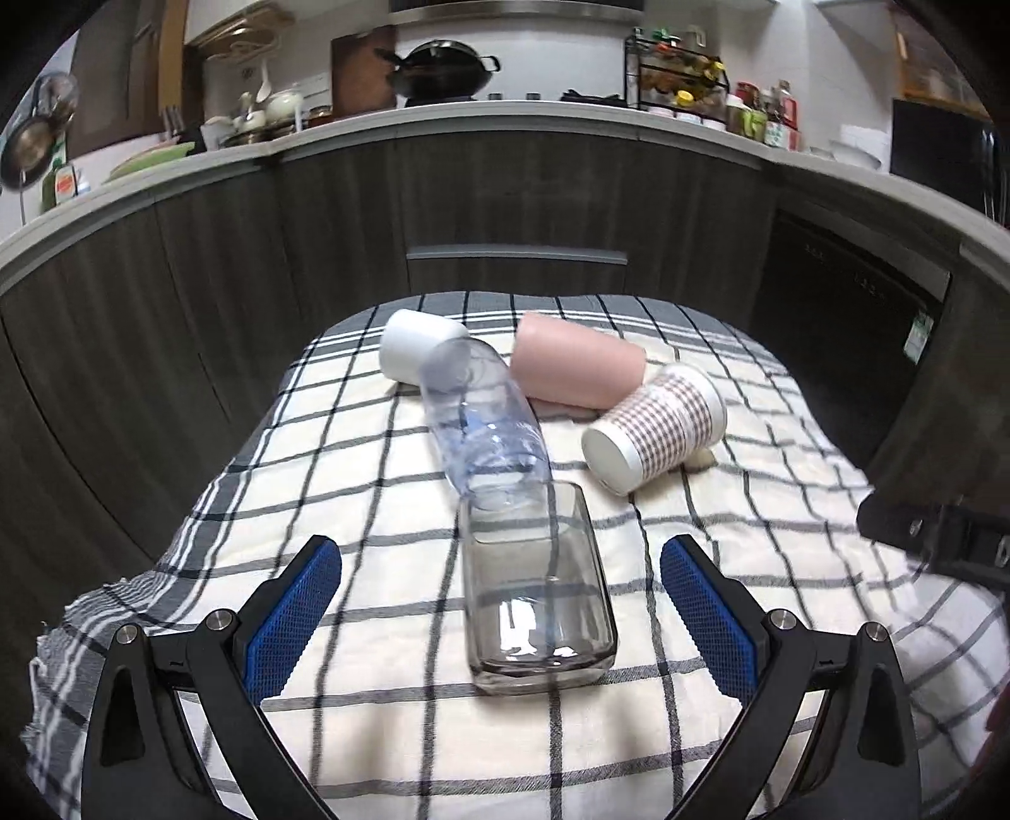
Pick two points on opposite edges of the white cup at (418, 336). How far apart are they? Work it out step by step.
Physical span ≈ 7.0 cm
Edge pixels: (382, 372), (439, 316)
Span in the image = √((439 - 382)² + (372 - 316)²) = 80 px
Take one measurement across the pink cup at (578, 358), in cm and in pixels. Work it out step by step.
Physical span ≈ 6.5 cm
Edge pixels: (567, 404), (587, 327)
Span in the image = √((587 - 567)² + (404 - 327)²) = 80 px
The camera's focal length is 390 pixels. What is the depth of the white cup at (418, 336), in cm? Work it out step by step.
Distance = focal length × physical span / span in the image = 390 × 7.0 / 80 = 34.1 cm
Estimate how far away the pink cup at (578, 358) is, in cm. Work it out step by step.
Distance = focal length × physical span / span in the image = 390 × 6.5 / 80 = 31.7 cm
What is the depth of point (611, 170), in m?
0.776
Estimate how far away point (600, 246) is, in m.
0.918
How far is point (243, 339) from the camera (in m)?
0.831
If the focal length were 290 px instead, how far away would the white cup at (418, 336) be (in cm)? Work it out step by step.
Distance = focal length × physical span / span in the image = 290 × 7.0 / 80 = 25.4 cm
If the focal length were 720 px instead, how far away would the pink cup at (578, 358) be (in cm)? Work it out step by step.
Distance = focal length × physical span / span in the image = 720 × 6.5 / 80 = 58.5 cm
